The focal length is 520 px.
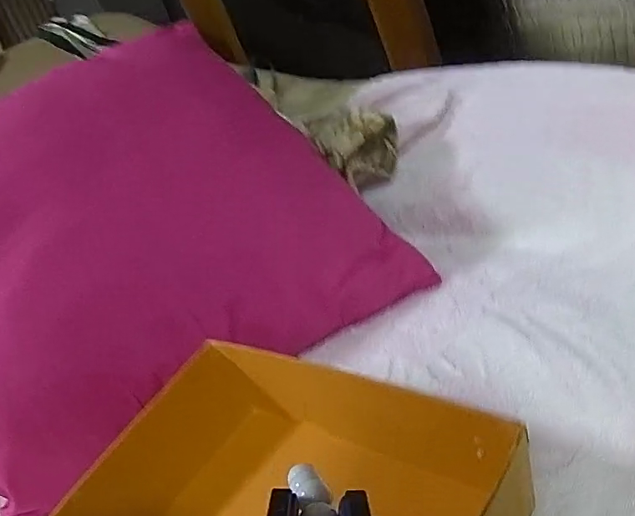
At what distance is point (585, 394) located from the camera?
23.9cm

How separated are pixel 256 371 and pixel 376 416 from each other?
85 millimetres

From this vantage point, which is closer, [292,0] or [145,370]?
[145,370]

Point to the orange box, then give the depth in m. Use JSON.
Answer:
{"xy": [512, 483], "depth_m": 0.162}

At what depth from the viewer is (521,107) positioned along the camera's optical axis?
0.456 m

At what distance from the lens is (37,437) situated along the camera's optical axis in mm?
284

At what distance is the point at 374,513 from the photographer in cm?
22.5

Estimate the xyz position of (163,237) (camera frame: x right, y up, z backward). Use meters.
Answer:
(-0.102, 0.016, -0.334)

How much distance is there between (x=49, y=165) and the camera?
338 mm

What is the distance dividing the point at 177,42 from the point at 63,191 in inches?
8.49

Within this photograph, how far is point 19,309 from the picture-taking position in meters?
0.293

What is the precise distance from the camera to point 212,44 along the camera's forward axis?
0.888 m

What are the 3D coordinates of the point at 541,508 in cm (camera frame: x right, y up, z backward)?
(10.3, -10.8, -19.6)

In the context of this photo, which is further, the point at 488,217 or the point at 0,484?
the point at 488,217

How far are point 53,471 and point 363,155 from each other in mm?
360

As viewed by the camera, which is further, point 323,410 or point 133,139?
point 133,139

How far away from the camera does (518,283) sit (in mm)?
358

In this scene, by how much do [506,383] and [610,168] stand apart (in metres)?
0.234
